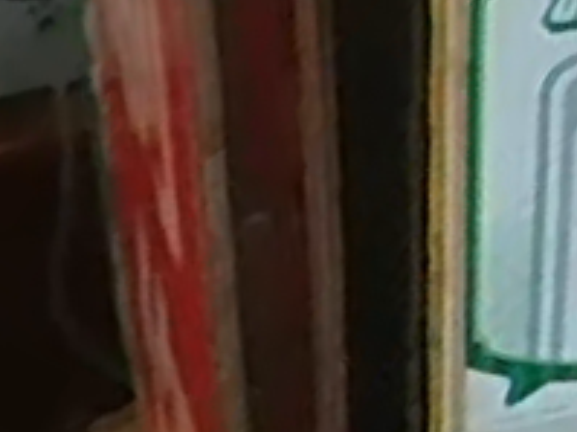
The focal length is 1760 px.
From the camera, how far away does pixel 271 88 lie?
624 millimetres

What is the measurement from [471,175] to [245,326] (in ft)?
0.444

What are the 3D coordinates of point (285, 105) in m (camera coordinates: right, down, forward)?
(-0.001, -0.039, 0.626)

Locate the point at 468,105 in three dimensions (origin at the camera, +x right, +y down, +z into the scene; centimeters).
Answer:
(6.0, -3.7, 59.0)

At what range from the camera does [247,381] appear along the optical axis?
724 mm

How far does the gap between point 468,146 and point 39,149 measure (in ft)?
3.379

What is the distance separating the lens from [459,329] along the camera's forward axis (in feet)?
2.133

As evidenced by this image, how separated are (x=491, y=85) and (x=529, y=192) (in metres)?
0.051

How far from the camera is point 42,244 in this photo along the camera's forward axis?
1645mm

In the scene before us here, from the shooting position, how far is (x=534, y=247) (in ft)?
2.076

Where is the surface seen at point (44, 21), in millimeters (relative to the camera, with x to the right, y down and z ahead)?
(-218, -173, 1557)

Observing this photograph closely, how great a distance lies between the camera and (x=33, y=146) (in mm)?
1592

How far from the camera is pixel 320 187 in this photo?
25.20 inches

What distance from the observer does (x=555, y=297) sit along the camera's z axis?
0.650 m

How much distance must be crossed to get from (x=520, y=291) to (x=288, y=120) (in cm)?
10.5

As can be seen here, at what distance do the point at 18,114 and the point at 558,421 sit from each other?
0.985 metres

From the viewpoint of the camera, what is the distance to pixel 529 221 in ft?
2.053
